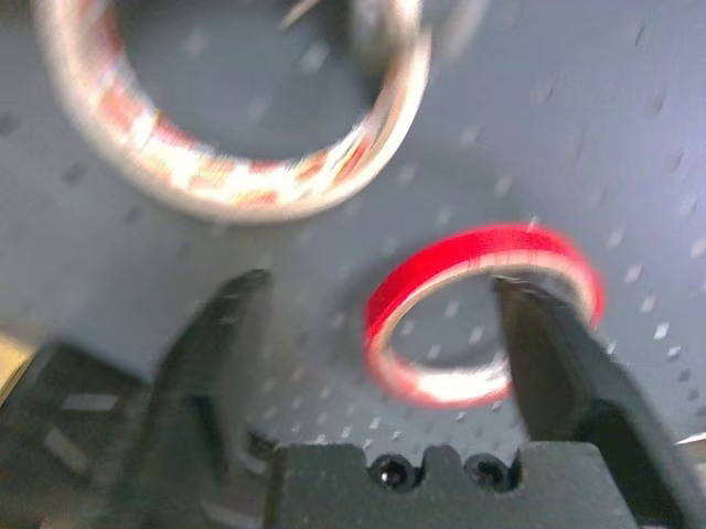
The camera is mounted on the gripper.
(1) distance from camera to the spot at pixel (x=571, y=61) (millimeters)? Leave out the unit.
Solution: 136
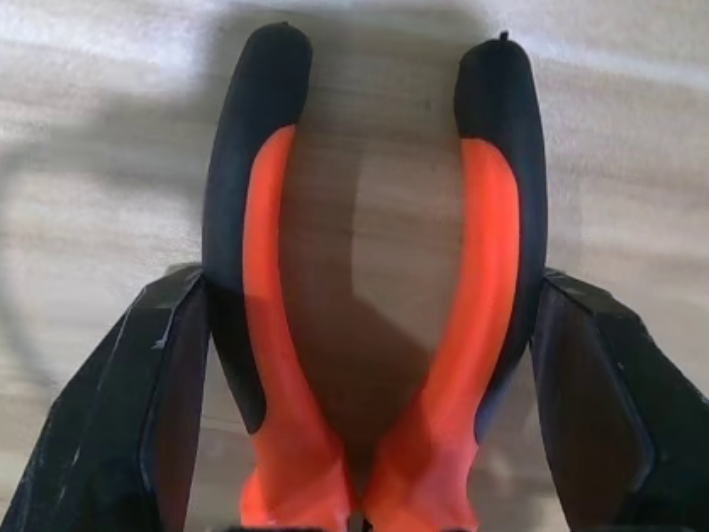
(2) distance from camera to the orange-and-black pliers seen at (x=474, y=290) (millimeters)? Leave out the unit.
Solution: 113
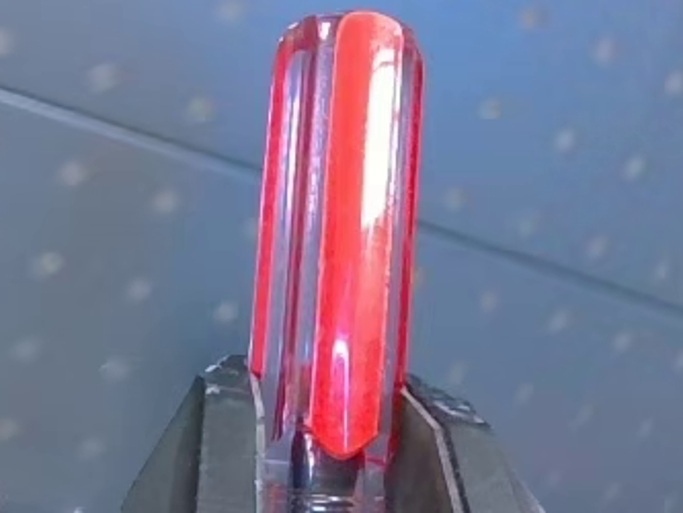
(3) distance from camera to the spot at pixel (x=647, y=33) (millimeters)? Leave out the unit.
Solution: 237
